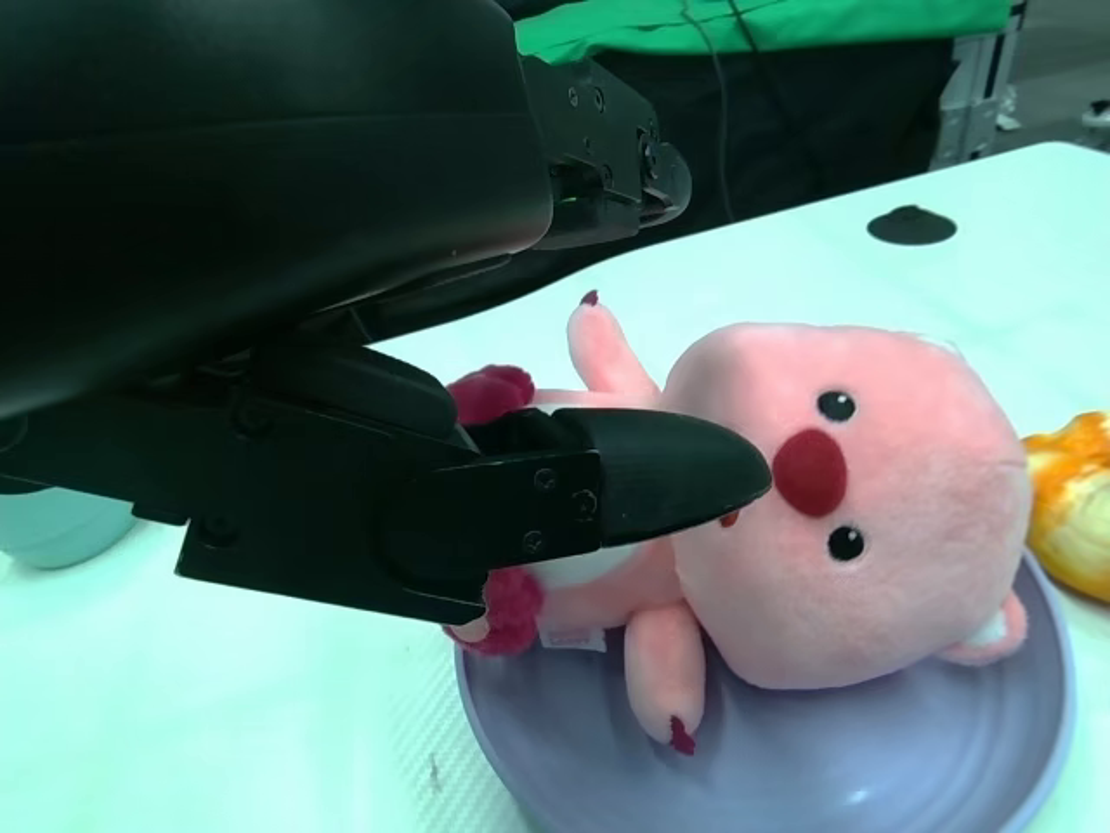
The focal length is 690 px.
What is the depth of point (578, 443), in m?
0.104
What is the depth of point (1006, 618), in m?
0.201
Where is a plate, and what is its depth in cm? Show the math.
Location: (930, 747)
Edges: (503, 780), (1075, 684)
Size in pixels = sqrt((1075 - 503)**2 + (780 - 684)**2) = 580 px
True size ~ 17.5 cm
Depth = focal length * true size / size in pixels = 690 * 17.5 / 580 = 20.8 cm
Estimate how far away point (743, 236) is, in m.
0.530
